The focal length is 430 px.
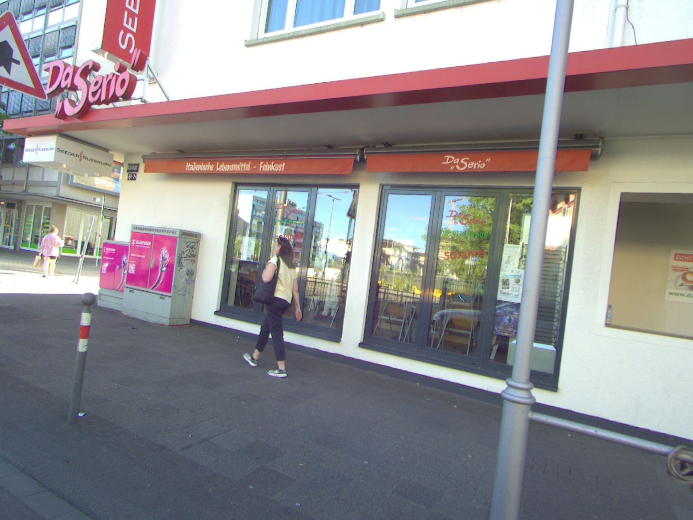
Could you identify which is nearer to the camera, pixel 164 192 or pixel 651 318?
pixel 651 318

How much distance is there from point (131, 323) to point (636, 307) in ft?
27.6

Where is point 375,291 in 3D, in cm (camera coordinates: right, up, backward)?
(44, -46, -643)

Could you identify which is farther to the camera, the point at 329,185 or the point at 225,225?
the point at 225,225

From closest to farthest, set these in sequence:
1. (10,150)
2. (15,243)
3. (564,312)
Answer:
(564,312), (15,243), (10,150)

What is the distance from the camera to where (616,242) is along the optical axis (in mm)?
4980

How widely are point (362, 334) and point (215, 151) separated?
14.6 feet

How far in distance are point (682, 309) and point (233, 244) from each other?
7.20 meters

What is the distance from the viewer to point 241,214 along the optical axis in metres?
8.15

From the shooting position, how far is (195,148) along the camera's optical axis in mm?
8115

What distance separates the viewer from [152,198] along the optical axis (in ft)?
29.5

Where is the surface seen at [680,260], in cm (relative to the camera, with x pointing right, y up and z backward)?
(489, -1, -634)

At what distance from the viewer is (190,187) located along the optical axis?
27.7 feet

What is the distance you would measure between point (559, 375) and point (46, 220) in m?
28.1

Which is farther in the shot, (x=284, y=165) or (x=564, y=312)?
(x=284, y=165)

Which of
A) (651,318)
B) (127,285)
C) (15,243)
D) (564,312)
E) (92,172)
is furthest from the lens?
(15,243)

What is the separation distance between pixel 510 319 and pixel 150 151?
24.9 ft

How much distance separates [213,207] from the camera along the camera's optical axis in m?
8.12

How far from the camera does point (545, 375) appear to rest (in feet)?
17.2

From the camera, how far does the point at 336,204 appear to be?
625 inches

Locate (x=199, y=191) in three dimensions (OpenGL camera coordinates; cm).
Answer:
(-288, 128, -833)

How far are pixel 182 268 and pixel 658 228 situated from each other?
7.85m

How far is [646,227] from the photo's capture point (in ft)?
21.5
